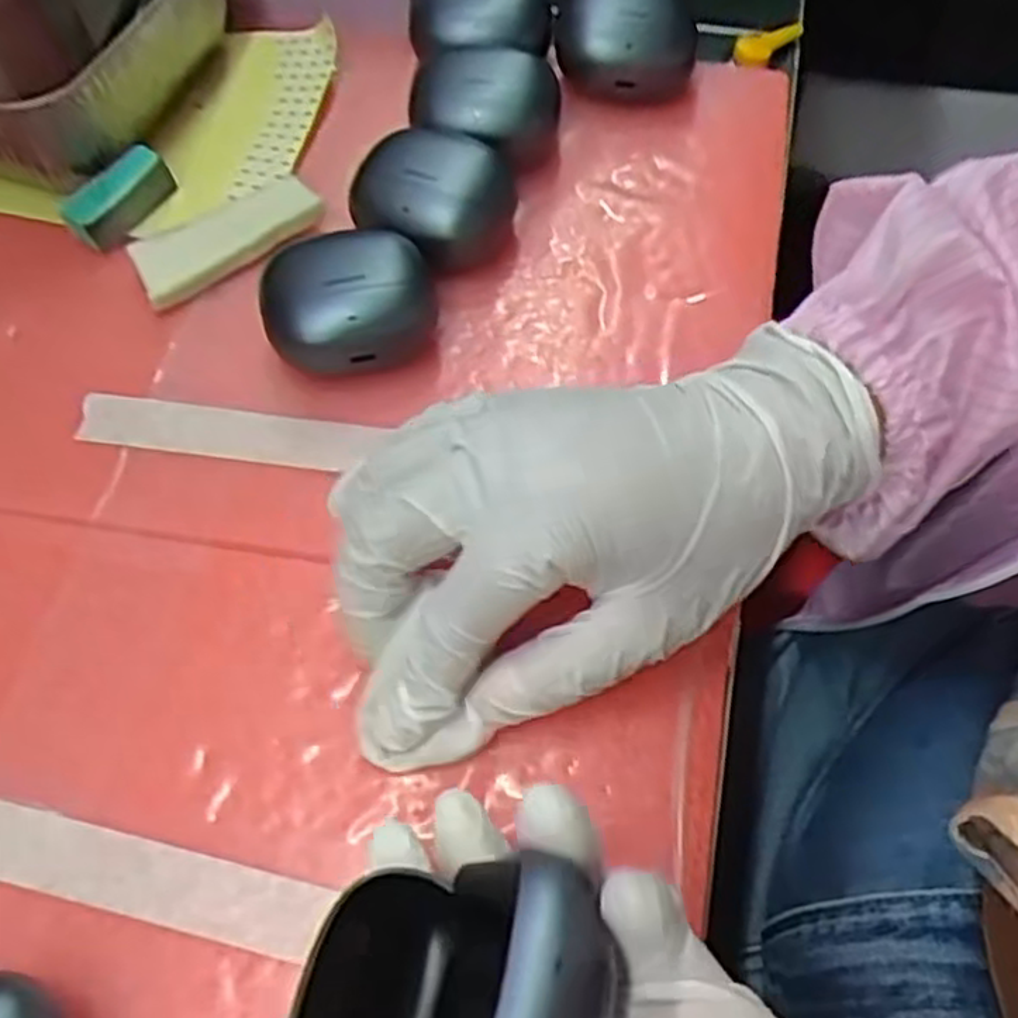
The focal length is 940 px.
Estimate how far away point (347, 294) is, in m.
0.297
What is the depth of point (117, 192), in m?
0.327
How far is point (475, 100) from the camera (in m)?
0.343
